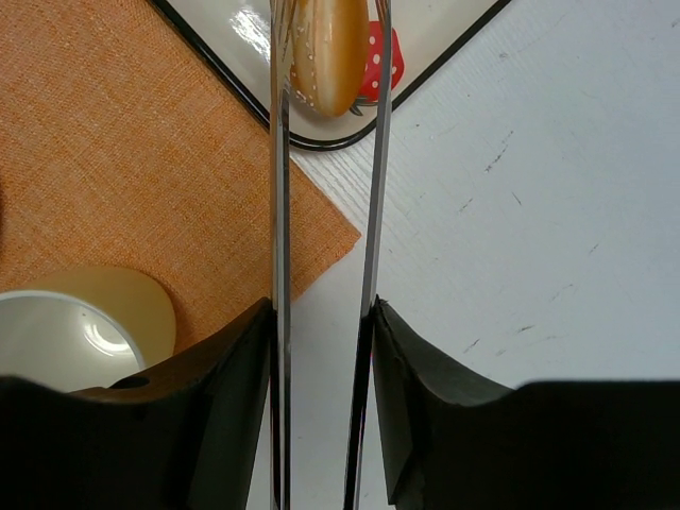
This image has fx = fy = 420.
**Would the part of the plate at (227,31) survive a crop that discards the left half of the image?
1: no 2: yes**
1

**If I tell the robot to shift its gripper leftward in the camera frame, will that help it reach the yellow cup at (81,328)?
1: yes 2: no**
1

